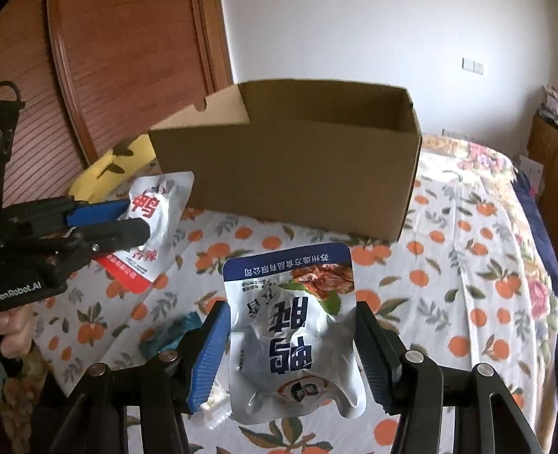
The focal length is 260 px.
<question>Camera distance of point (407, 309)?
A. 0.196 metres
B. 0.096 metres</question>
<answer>A</answer>
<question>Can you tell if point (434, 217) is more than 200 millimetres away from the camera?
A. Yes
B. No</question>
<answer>A</answer>
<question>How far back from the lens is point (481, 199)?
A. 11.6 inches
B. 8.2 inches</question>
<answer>A</answer>
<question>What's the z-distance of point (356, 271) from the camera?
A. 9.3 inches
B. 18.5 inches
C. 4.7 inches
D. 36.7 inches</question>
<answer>A</answer>
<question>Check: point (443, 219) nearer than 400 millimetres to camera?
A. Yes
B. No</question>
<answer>A</answer>
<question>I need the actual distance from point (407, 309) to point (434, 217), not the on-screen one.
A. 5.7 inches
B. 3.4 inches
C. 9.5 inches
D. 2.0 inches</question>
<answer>A</answer>
